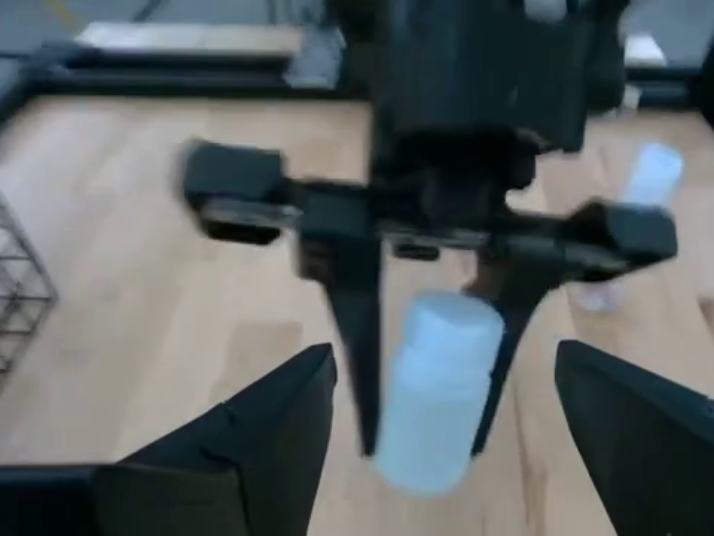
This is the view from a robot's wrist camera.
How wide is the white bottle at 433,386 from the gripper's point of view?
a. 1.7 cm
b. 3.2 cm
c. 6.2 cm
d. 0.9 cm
b
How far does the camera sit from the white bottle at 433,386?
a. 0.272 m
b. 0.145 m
b
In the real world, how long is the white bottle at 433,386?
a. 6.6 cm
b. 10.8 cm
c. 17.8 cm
a
